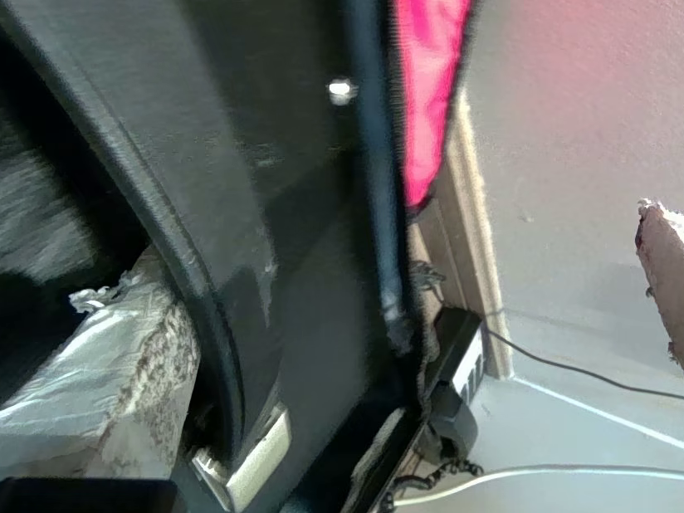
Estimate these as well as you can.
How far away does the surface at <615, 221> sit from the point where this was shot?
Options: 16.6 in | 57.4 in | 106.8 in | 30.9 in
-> 16.6 in
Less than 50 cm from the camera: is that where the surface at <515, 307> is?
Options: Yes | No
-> No
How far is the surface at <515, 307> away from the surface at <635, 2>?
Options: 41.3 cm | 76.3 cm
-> 41.3 cm
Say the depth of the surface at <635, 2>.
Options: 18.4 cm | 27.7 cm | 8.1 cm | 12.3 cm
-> 27.7 cm
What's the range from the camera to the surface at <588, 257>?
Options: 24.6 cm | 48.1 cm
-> 48.1 cm
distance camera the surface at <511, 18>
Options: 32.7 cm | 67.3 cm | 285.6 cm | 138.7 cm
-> 32.7 cm
